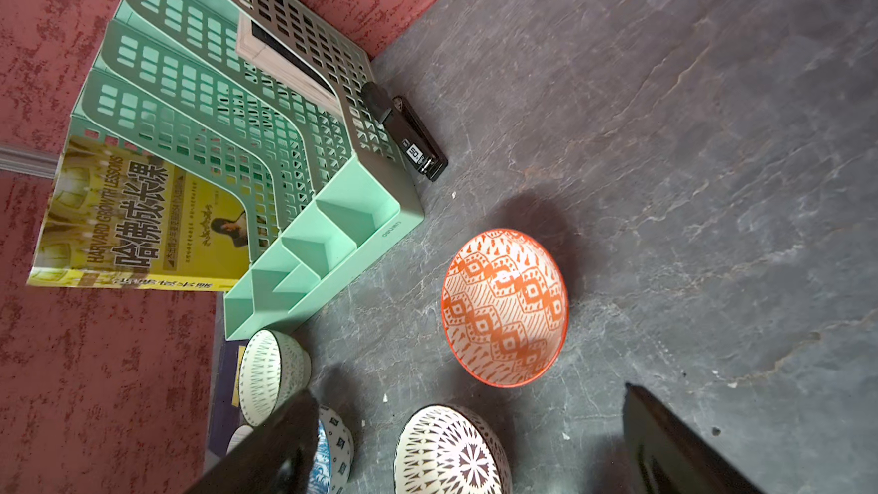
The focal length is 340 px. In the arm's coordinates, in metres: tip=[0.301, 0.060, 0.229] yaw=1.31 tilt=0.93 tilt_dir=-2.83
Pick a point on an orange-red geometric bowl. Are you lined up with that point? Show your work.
Orange-red geometric bowl: at (505, 309)
Where the gripper would land if lowered vertically: (629, 352)
Gap right in the picture ≈ -0.103 m
Gap up in the picture ≈ 0.032 m
Picture right, in the arm's axes = (cos(yaw), sin(yaw)) = (cos(1.31), sin(1.31)) = (0.258, 0.966)
Picture up, in the arm's axes = (-sin(yaw), cos(yaw)) = (-0.966, 0.258)
Move = gap right × picture right + gap up × picture up = -0.103 × (0.258, 0.966) + 0.032 × (-0.966, 0.258) = (-0.057, -0.091) m
Goal = tip + move = (0.301, 0.060) + (-0.057, -0.091) = (0.244, -0.031) m
Distance to move = √((-0.057)² + (-0.091)²) = 0.107 m
Lined up (within 0.02 m)? 0.107 ≥ 0.02, so no
